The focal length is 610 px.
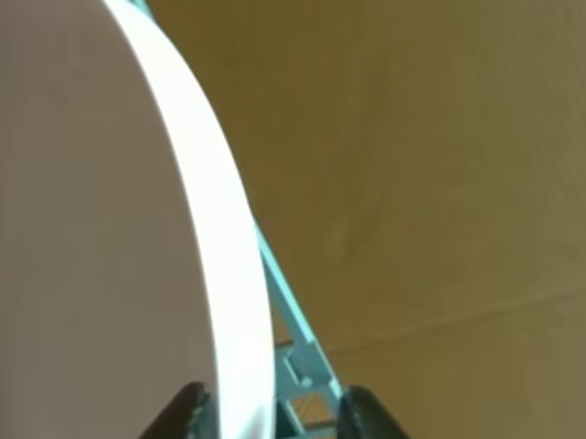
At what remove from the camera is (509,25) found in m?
0.44

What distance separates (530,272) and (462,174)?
0.10m

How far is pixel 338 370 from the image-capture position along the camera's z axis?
0.58 meters

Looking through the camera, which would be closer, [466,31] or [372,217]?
[466,31]

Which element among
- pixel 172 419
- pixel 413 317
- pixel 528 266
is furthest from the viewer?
pixel 413 317

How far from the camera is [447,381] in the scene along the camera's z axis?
0.55 meters

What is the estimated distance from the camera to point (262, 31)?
49.7 centimetres

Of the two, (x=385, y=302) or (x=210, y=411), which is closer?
(x=210, y=411)

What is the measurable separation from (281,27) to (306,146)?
0.10 metres

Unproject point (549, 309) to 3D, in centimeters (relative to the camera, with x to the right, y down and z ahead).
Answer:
(20.3, 7.2, 49.5)

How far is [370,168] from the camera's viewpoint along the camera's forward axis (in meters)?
0.51

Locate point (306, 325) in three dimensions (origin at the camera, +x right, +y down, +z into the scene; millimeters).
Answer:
(8, 67, 393)

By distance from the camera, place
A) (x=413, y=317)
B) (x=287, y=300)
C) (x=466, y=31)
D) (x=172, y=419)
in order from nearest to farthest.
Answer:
(x=172, y=419)
(x=287, y=300)
(x=466, y=31)
(x=413, y=317)

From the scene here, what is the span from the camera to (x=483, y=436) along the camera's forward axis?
21.71 inches

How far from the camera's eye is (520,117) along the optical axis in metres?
0.45

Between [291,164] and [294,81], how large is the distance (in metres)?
0.07

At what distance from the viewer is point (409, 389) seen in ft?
1.84

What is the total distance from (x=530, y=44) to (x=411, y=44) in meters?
0.08

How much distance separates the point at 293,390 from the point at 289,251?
17.1 centimetres

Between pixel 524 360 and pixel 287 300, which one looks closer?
pixel 287 300

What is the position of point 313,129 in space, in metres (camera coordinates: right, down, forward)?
(0.017, -0.076, 0.510)

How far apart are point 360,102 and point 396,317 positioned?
0.623 ft

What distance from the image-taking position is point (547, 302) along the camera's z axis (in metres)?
0.49
